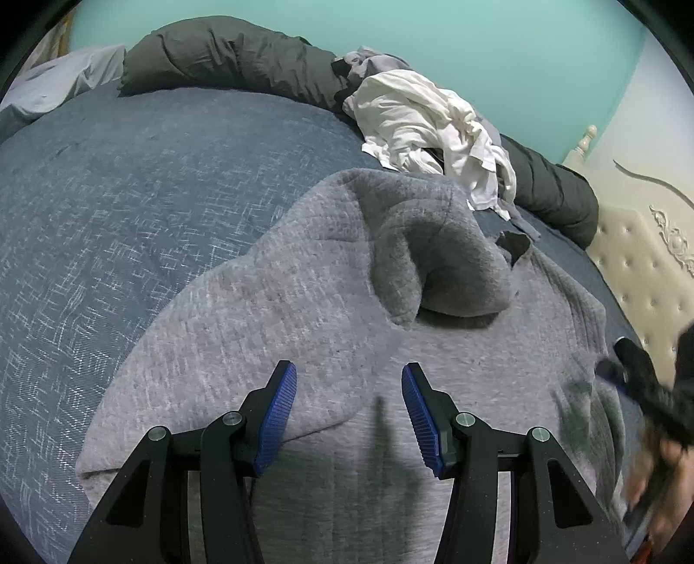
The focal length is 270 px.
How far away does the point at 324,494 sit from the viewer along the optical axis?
0.366 feet

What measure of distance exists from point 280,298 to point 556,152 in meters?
1.442

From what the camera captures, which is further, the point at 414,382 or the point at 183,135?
the point at 183,135

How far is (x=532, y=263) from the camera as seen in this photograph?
1.149ft

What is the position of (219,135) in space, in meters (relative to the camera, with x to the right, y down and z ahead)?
(-0.191, -0.241, 0.311)

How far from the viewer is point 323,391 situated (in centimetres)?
13.4

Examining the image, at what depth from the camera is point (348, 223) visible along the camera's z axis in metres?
0.177

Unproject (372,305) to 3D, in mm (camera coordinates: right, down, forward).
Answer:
(16, 6, 175)

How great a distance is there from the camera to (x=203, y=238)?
190 millimetres

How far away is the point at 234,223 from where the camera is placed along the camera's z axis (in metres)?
0.214

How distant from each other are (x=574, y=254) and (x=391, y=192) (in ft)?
3.138

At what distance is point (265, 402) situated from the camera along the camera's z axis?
0.086m

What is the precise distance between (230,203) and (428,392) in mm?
232

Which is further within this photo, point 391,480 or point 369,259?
point 369,259

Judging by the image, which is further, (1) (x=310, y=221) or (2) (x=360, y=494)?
(1) (x=310, y=221)

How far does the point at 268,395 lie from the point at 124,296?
132 millimetres

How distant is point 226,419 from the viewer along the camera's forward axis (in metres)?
0.073
